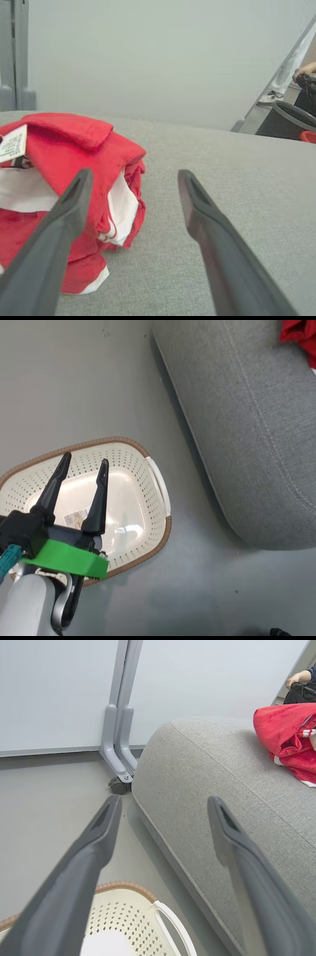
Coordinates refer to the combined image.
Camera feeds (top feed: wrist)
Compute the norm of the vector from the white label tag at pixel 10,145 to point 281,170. It's about 52.6 cm.
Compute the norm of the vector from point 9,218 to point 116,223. It's about 9.7 cm.
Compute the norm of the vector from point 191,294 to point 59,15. It's about 67.5 cm.
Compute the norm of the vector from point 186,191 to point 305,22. It's about 105.8 cm.
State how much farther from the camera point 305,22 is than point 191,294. Something like 62.0 cm.
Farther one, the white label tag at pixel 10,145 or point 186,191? The more distant is the white label tag at pixel 10,145.
